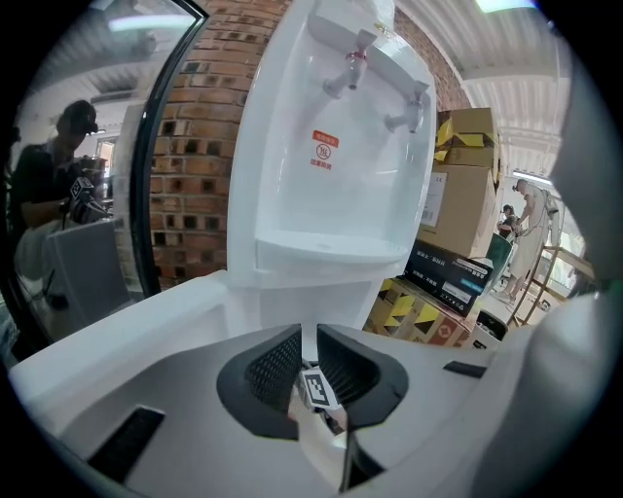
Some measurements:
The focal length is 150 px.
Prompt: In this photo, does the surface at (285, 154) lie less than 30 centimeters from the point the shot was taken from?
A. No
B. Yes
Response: B.

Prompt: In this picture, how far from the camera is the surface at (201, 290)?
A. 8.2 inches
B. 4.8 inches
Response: B.

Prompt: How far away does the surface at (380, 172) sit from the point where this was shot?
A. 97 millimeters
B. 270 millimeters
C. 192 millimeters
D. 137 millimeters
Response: C.

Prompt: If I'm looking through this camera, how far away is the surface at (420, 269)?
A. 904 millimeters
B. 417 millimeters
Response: B.

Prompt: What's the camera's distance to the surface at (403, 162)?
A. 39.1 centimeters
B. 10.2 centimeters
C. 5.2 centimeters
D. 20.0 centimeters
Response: D.

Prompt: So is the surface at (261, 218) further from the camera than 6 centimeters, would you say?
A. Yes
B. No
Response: A.

